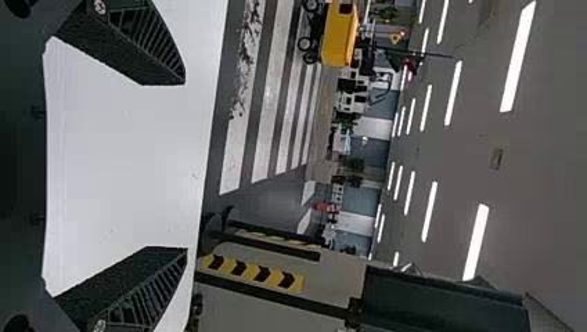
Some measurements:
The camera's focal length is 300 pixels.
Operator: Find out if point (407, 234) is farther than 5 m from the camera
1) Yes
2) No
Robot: 1
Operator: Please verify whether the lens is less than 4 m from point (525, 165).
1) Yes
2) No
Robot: 1
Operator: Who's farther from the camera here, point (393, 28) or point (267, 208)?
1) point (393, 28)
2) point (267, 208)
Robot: 1
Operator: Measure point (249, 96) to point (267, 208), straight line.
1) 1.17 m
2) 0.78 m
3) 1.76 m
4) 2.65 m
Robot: 3
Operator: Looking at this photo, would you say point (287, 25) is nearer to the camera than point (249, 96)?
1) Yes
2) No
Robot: 2
